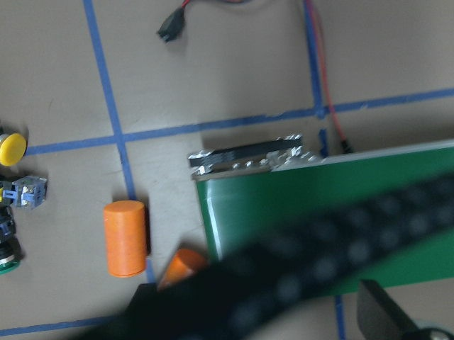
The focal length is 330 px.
end effector aim correction toward the yellow button at (13, 146) (cm; count left and up as positive): (+25.9, +6.1)
forward gap from the gripper tips along the gripper's axis to the yellow button at (13, 146) (cm): 21.8
